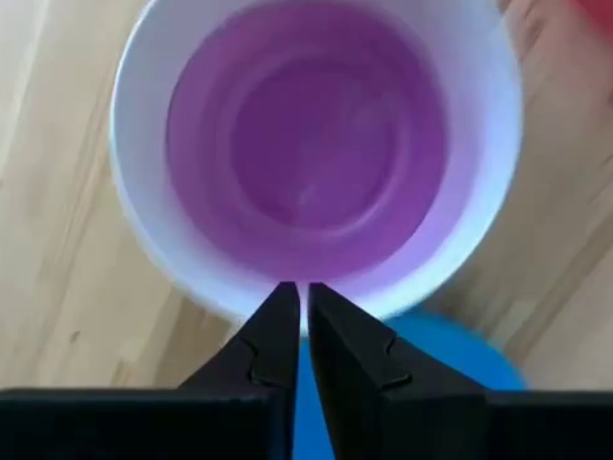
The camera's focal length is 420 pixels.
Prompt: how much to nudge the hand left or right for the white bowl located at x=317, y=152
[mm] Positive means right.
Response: 18

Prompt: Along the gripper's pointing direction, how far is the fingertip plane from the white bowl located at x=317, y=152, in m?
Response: 0.122

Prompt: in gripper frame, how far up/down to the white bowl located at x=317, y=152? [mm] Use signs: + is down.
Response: -22

